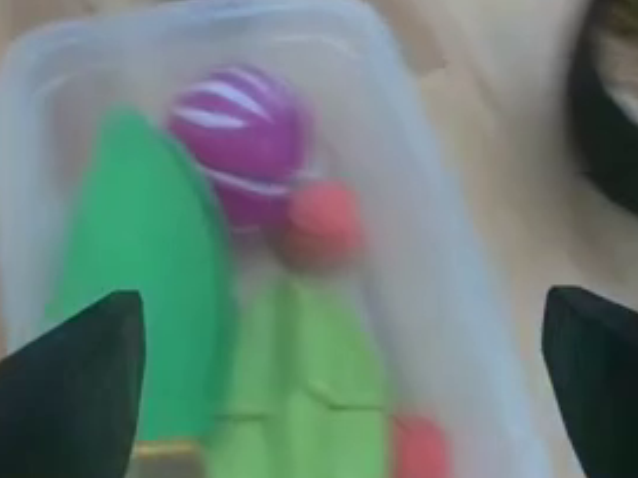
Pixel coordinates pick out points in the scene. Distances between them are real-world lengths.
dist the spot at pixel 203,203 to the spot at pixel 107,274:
3 centimetres
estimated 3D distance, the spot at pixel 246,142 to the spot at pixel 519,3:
15 centimetres
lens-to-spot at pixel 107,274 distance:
20 centimetres
